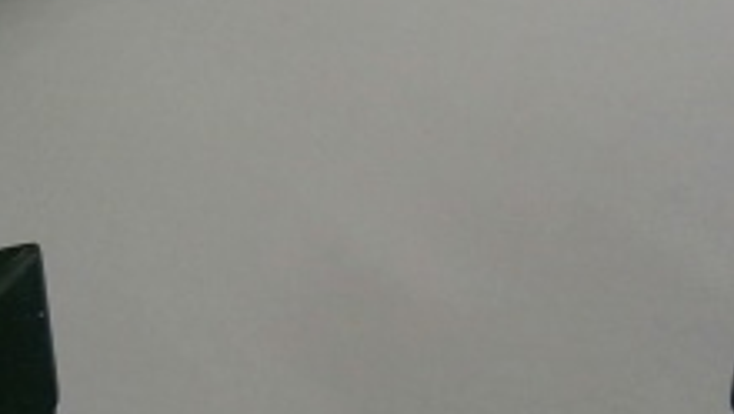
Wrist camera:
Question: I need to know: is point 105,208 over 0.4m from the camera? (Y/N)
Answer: N.

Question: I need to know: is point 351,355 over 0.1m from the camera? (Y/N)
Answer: Y.

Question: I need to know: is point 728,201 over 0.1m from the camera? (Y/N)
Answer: Y.

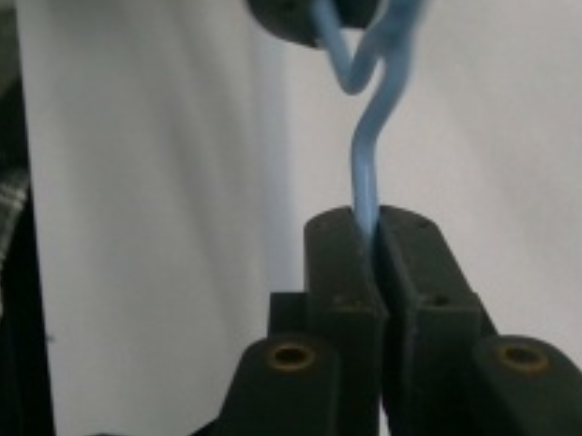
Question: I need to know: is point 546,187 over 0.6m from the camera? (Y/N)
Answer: N.

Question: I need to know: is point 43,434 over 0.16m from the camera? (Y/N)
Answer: Y.

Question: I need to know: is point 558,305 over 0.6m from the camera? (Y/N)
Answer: N.

